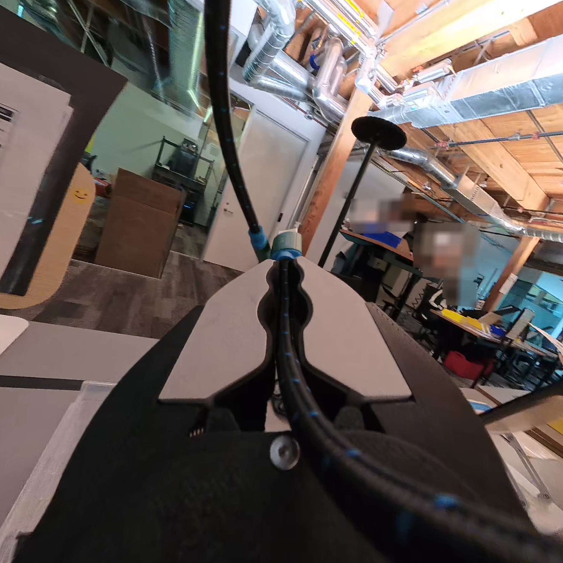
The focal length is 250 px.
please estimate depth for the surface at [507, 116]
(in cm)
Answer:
309.8 centimetres
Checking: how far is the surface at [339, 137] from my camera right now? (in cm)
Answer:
279.4 centimetres
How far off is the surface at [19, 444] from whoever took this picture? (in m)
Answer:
0.330 metres
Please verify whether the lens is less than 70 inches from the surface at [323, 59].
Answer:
No
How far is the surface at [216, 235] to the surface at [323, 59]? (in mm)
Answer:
2680 millimetres
